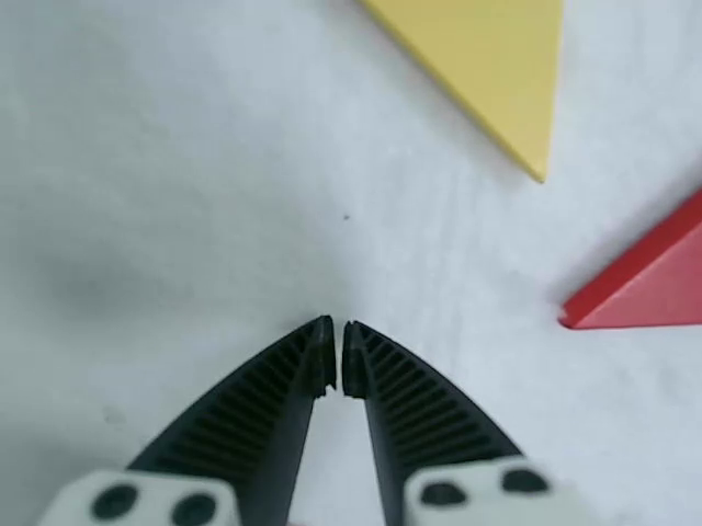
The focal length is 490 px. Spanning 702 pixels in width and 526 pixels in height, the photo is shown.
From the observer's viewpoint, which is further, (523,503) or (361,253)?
(361,253)

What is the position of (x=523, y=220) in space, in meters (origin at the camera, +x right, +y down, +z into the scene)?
(0.037, -0.010, 0.115)

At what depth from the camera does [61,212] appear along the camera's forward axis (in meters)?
0.11

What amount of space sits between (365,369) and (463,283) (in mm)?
33

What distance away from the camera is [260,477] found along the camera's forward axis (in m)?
0.08

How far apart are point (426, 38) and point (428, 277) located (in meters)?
0.05

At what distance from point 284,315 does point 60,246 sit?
0.179 ft

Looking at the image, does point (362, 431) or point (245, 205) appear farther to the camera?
point (362, 431)

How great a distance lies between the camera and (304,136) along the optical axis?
10.8 centimetres

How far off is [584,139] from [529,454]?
0.09 metres

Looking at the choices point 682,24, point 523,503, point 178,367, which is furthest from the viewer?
point 178,367

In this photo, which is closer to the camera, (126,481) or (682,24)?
(126,481)

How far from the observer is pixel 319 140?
0.355ft

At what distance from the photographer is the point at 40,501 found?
0.15 metres

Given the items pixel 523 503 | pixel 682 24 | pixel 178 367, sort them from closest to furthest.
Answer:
1. pixel 523 503
2. pixel 682 24
3. pixel 178 367

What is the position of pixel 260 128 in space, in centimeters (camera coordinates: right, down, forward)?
(-2.2, -2.9, 10.7)

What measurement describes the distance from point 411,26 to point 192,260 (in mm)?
71

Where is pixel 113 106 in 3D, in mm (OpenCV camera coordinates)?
(-53, -33, 106)

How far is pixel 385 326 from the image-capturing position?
12.4 centimetres

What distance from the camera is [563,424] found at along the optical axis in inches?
5.34

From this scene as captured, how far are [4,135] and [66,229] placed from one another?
0.077 feet

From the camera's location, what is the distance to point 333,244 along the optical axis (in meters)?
0.12

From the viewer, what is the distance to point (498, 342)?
0.13m
